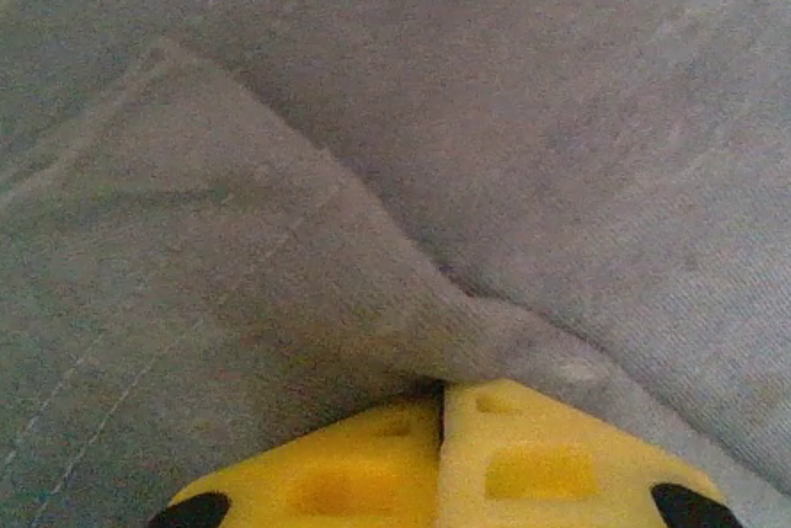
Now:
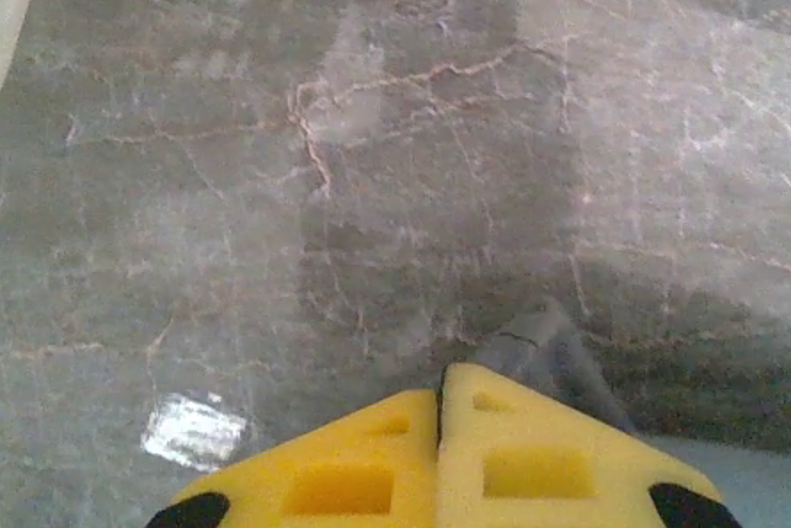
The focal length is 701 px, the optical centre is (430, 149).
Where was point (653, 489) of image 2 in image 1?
on the gripper
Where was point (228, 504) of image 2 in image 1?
on the gripper
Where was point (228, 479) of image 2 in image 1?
on the gripper
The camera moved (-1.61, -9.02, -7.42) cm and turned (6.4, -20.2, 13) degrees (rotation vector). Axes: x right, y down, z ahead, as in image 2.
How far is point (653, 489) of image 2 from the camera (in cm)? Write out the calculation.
Match in image 1: it moves with the camera, so can't triangulate
Estimated depth ≈ 6.3 cm
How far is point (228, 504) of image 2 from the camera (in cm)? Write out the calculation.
Match in image 1: it moves with the camera, so can't triangulate
Estimated depth ≈ 6.3 cm
